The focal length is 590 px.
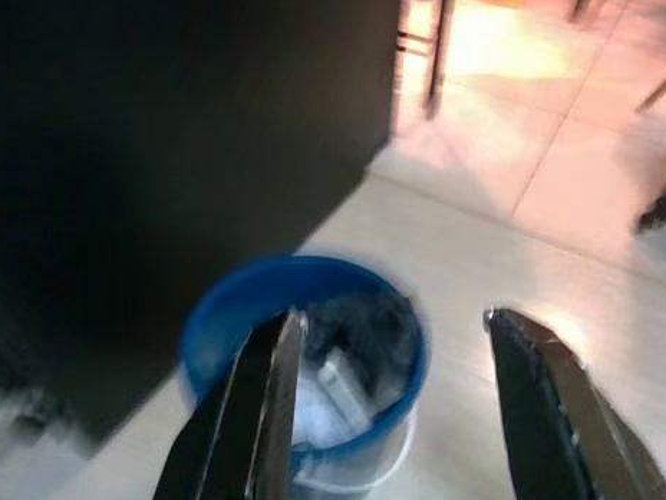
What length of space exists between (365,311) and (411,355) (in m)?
0.101

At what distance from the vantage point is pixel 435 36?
133.6cm

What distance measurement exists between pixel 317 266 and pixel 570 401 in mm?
728

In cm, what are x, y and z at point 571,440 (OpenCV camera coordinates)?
(3.1, 2.4, 7.5)

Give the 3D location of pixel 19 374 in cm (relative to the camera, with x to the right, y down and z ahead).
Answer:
(-36.8, 14.6, 71.4)

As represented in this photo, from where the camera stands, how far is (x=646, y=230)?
1254 mm

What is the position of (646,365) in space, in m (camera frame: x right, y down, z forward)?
(0.544, 0.200, 1.009)

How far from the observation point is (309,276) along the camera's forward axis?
2.679ft

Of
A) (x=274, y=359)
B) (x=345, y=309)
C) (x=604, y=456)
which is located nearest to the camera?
(x=604, y=456)

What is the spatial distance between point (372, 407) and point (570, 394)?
738 millimetres

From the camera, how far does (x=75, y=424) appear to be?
81.4 cm

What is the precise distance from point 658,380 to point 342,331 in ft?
1.901

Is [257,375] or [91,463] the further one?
[91,463]

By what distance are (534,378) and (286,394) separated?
3.9cm

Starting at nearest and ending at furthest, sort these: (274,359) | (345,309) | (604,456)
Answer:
(604,456)
(274,359)
(345,309)

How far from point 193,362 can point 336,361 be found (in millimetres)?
199

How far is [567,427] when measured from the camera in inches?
3.02

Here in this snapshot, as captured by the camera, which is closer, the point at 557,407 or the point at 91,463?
the point at 557,407

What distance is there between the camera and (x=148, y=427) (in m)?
0.918

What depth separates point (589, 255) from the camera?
1200mm

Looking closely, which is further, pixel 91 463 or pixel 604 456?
pixel 91 463

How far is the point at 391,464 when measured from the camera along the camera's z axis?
71.9cm

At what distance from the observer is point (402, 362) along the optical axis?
712mm
